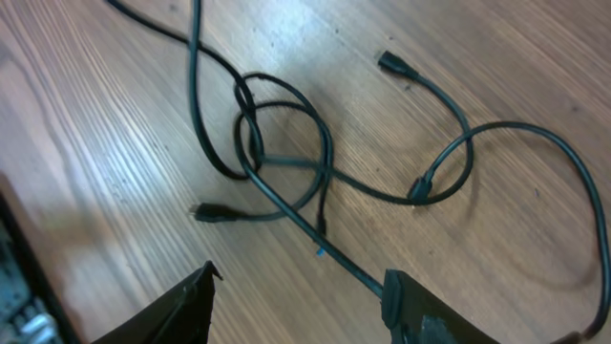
How far does the arm still need to advance before the fingertips are even with the small plug at (391, 62) in metres? A rough figure will do. Digits only. -> 0.24
Shift the hand to face the small plug at (391, 62): how much over and up or down in metres? A rough figure will do. Digits only. Count right and up as positive. -> (+0.08, +0.04)
